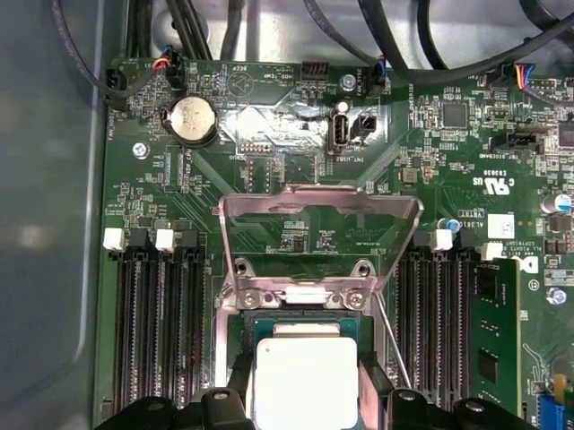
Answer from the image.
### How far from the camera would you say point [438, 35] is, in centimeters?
Approximately 18.4 centimeters.

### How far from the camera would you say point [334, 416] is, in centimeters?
Approximately 14.2 centimeters.

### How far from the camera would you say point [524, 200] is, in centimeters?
Approximately 16.9 centimeters.

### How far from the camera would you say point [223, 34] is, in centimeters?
Approximately 18.2 centimeters.

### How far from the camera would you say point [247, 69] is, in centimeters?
Approximately 16.6 centimeters.

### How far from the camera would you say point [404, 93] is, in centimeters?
Approximately 16.9 centimeters.

